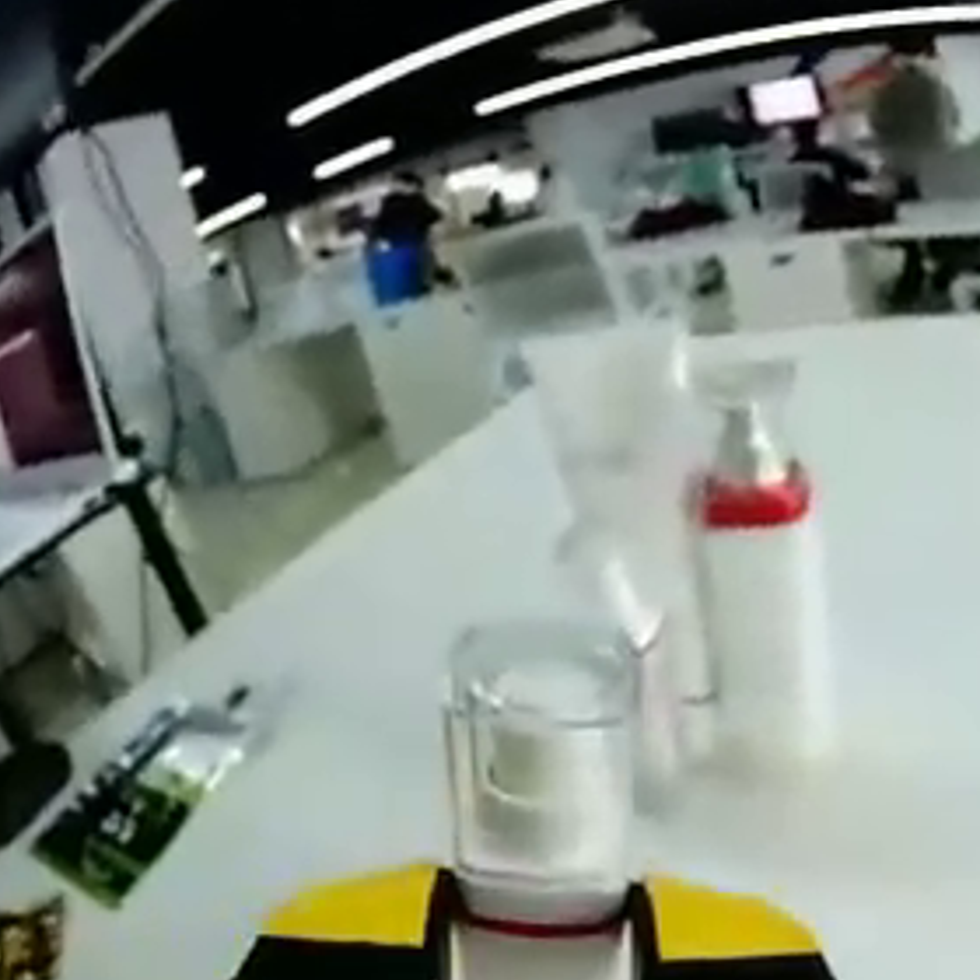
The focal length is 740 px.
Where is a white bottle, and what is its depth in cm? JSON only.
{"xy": [761, 579], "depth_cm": 24.5}
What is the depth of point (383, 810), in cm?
32.9
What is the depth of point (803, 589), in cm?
24.4
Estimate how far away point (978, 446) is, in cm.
50.3
